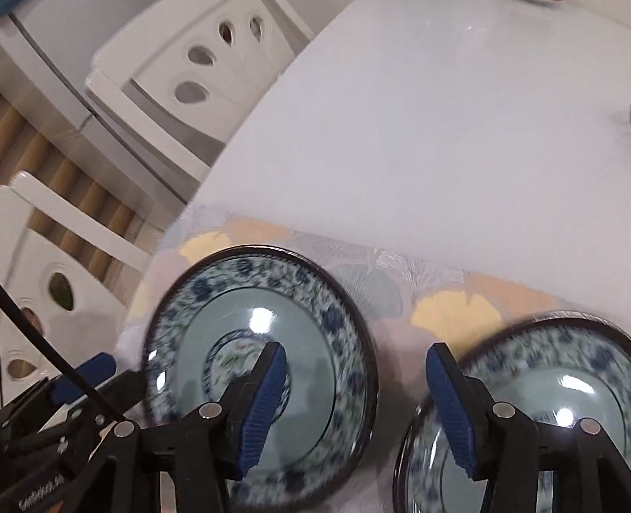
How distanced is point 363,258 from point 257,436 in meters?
0.139

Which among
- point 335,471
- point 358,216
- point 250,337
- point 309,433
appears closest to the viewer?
point 335,471

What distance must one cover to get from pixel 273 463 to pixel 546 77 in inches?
17.34

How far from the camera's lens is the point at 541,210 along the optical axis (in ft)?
0.581

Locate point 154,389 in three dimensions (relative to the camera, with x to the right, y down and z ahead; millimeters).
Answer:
(-123, 96, 192)

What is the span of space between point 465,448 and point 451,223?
0.160 meters

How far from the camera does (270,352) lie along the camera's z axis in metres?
0.106

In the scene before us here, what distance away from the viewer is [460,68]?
0.265m

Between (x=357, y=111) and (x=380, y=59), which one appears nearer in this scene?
(x=357, y=111)

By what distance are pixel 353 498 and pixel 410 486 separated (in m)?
0.036

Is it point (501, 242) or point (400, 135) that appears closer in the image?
point (501, 242)

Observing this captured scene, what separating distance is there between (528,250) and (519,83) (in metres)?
0.205

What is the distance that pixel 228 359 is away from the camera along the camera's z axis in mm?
192

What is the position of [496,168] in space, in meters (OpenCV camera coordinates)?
(0.138, -0.071, 0.202)

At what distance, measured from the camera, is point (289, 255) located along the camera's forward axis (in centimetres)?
19.0

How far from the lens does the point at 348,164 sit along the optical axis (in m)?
0.244

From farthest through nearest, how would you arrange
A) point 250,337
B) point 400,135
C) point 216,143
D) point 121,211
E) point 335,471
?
1. point 121,211
2. point 216,143
3. point 400,135
4. point 250,337
5. point 335,471

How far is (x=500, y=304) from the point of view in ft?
0.503

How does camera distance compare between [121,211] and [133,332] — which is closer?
[133,332]

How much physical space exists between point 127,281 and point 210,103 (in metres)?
0.261

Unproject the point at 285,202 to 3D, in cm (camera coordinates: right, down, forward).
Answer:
(-2.5, -4.3, 24.5)

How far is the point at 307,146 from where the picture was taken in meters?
0.268

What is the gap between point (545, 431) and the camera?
5.7 centimetres
